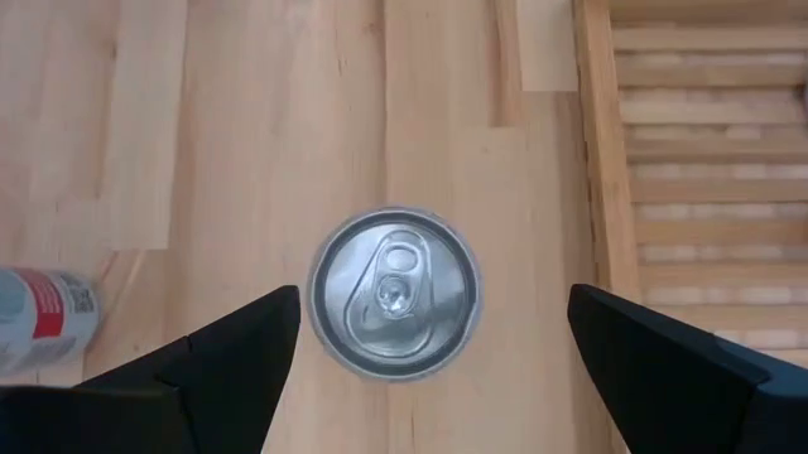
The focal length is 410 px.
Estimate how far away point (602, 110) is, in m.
0.259
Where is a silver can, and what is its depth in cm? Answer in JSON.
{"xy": [394, 281], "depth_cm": 13.6}
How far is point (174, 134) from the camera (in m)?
0.271
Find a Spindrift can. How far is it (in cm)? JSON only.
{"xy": [48, 303], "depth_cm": 21.3}
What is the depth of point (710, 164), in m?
0.273
